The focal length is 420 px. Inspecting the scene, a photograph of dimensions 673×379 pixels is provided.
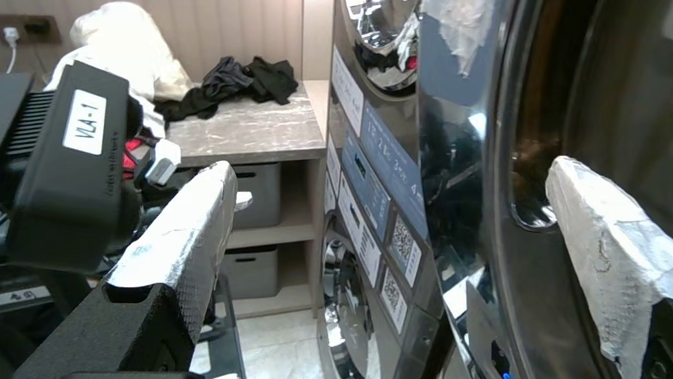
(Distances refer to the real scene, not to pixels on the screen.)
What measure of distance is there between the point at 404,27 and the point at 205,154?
806 mm

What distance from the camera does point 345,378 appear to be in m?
1.206

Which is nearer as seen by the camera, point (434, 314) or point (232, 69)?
point (434, 314)

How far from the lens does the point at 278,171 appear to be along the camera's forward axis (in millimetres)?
1388

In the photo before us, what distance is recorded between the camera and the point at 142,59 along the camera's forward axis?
1.257 m

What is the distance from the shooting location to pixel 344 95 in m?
0.893

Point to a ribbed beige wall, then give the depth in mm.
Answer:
[201,5], 1406 mm

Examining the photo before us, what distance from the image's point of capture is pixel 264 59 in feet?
5.075

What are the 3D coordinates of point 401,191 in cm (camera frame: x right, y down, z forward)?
(10.2, 0.3, 65.5)

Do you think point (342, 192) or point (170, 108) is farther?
point (170, 108)

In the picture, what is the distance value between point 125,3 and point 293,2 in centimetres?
52.1

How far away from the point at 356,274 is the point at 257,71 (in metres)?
0.812

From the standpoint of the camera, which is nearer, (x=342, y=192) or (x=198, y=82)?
(x=342, y=192)

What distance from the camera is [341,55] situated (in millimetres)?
899

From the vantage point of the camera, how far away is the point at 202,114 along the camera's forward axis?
4.440ft

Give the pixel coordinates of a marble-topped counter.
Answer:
(247, 132)

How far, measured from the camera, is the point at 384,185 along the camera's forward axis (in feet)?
2.373

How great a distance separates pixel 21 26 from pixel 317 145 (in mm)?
989

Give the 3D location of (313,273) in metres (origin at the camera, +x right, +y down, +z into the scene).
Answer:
(-0.083, 0.319, 1.628)
